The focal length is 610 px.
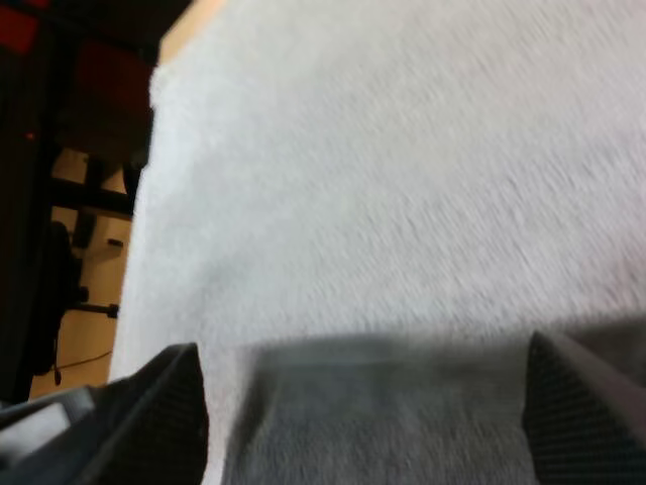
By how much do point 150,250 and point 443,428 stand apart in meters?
0.41

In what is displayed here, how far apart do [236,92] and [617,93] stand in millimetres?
337

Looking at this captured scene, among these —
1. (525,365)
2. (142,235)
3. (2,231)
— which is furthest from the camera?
(2,231)

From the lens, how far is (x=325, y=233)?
35.3cm

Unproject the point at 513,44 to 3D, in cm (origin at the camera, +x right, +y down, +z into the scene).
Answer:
(7.7, -8.7, 26.1)

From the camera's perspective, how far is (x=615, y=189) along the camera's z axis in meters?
0.21

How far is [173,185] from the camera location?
57.9 centimetres

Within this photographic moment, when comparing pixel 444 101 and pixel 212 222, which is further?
pixel 212 222

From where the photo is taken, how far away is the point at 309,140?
38.6cm

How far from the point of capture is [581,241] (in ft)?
0.71

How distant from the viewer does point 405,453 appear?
268 millimetres

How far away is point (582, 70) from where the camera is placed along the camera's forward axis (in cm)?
23.0

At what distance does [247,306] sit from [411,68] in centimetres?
18.9

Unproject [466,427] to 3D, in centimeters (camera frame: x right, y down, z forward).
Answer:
(5.4, 6.9, 24.4)

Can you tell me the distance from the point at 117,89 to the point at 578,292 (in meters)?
1.24

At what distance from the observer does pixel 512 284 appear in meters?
0.24

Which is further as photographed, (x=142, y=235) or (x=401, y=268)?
(x=142, y=235)

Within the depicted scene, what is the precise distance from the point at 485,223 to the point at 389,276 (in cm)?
6.1

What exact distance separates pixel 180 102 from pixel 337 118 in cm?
29.2

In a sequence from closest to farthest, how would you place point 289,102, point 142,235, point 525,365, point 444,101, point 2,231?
point 525,365 → point 444,101 → point 289,102 → point 142,235 → point 2,231

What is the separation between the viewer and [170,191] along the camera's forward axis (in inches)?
22.88

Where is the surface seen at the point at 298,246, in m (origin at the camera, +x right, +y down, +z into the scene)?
(-0.020, -0.004, 0.374)

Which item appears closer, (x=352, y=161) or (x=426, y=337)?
(x=426, y=337)
